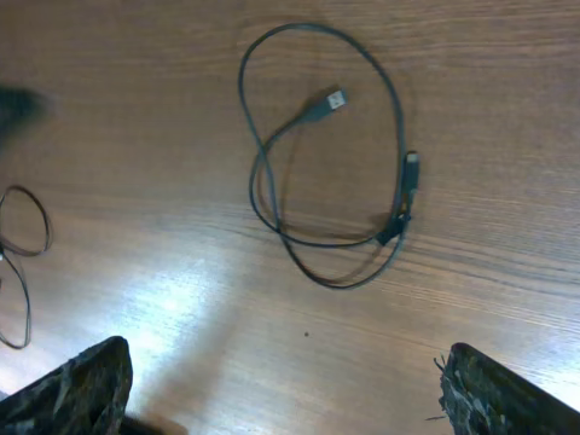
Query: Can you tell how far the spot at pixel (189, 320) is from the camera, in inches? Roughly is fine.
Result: Roughly 19 inches
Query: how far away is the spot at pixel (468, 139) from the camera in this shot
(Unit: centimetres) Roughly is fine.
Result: Roughly 31 centimetres
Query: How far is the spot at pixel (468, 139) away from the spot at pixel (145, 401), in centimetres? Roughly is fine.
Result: Roughly 53 centimetres
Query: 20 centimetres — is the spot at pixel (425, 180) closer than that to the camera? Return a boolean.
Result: False
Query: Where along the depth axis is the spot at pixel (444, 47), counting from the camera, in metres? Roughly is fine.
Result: Roughly 0.30 metres
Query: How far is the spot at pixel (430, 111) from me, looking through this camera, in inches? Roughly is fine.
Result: Roughly 12 inches
